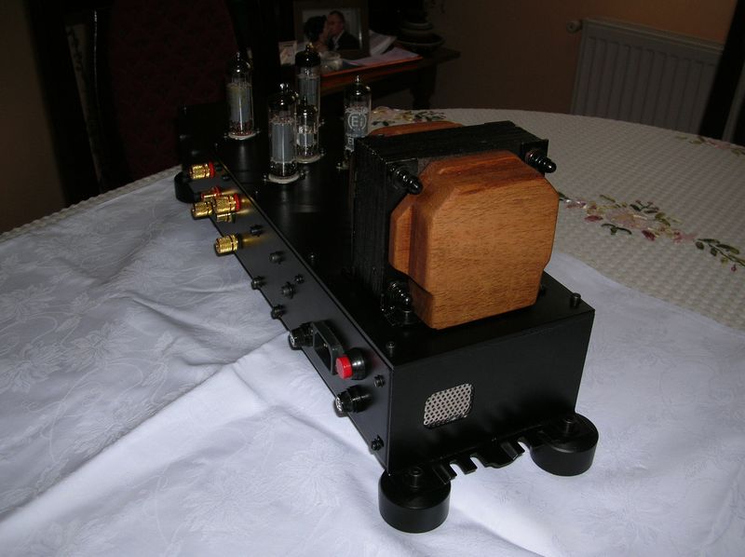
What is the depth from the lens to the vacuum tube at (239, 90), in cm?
64.2
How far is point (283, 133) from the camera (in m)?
0.55
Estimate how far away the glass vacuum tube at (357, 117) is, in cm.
58.5
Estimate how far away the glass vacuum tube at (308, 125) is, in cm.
60.4
